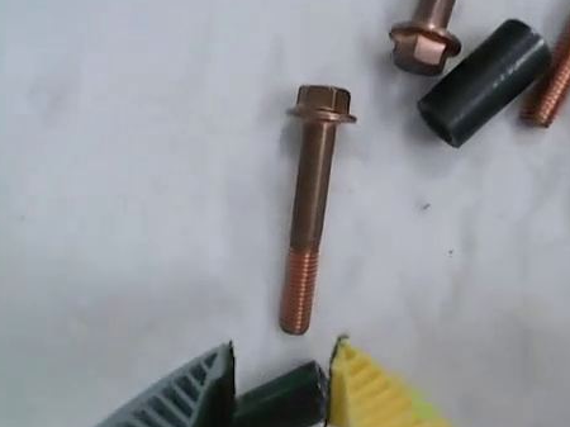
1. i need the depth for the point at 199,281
0.181 m.
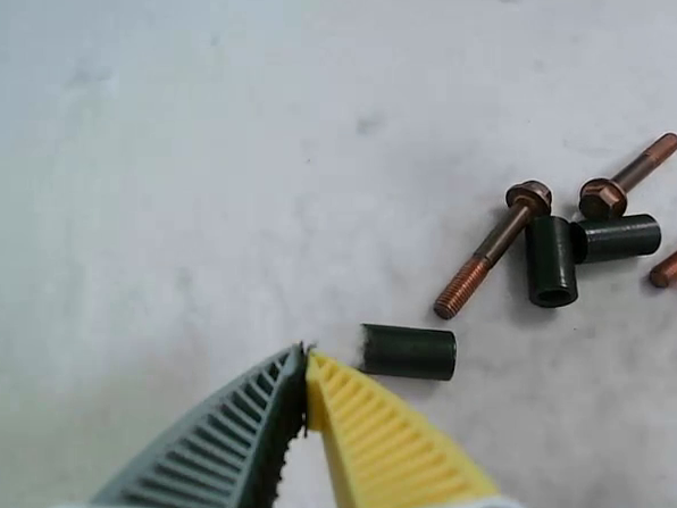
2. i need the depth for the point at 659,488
0.172 m.
